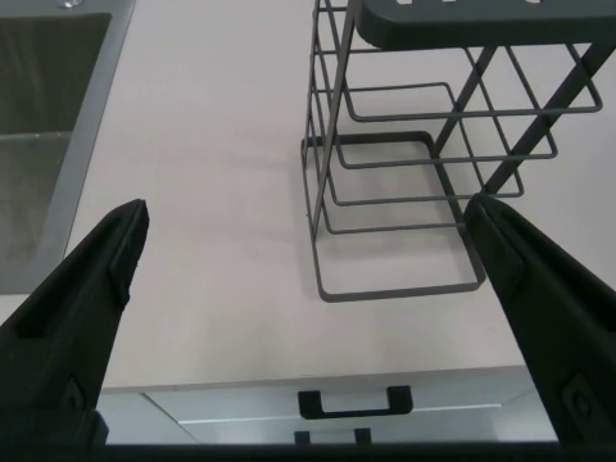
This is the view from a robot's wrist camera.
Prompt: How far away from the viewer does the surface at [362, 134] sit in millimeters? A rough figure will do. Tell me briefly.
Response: It's 393 mm away.

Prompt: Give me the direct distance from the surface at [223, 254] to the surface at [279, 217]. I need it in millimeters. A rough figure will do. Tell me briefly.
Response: About 55 mm, straight-line.

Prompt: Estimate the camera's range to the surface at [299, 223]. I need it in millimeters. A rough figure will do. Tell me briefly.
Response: Roughly 336 mm.

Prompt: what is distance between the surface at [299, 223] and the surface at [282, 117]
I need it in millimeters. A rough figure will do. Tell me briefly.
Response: Close to 129 mm.

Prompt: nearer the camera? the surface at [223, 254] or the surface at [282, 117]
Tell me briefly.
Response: Going with the surface at [223, 254].

